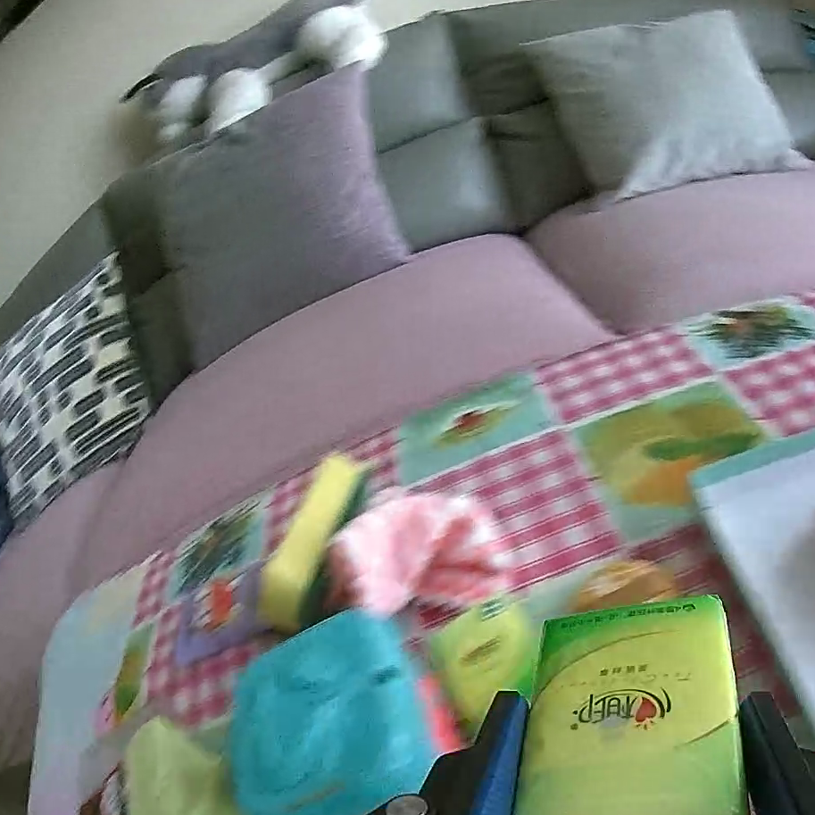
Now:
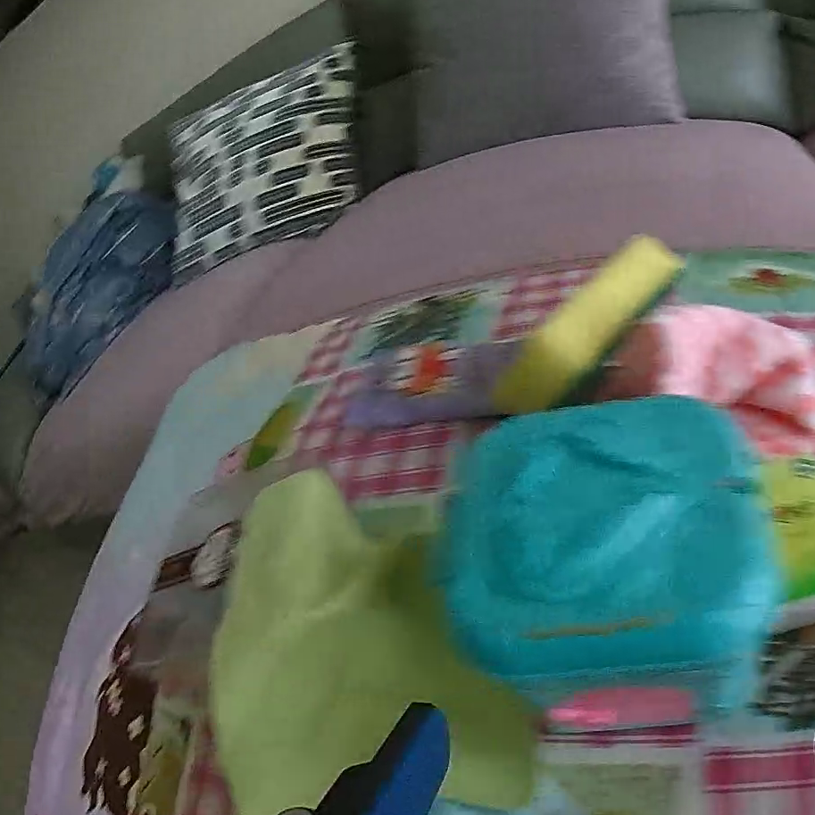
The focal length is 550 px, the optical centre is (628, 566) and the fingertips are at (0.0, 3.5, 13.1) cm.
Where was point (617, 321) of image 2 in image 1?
[322, 540]
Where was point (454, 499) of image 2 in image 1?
[231, 725]
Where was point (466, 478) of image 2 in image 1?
[236, 707]
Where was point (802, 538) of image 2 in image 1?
[490, 672]
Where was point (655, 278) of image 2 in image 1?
[344, 489]
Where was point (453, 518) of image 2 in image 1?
[232, 740]
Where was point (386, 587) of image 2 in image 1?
[226, 791]
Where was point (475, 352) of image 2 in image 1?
[251, 576]
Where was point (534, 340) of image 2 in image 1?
[270, 572]
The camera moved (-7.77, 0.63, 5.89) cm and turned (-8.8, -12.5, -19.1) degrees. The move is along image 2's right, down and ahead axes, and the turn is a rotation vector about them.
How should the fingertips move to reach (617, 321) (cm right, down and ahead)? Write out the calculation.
Same point in image 1: (322, 540)
Lens distortion: too large to triangulate
Depth by eye ≈ 21.5 cm
Right of the camera ≈ -0.5 cm
Down from the camera ≈ -10.3 cm
Offset = (right, down, depth) − fingertips = (-0.5, -10.3, 21.5) − (0.0, 3.5, 13.1) = (-0.5, -13.8, 8.4) cm
Between the fingers? no
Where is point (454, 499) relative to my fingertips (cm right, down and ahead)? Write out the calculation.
Same point in image 1: (231, 725)
Lens distortion: too large to triangulate
Depth by eye ≈ 14.1 cm
Right of the camera ≈ -4.6 cm
Down from the camera ≈ -1.8 cm
Offset = (right, down, depth) − fingertips = (-4.6, -1.8, 14.1) − (0.0, 3.5, 13.1) = (-4.6, -5.3, 1.0) cm
Between the fingers? no
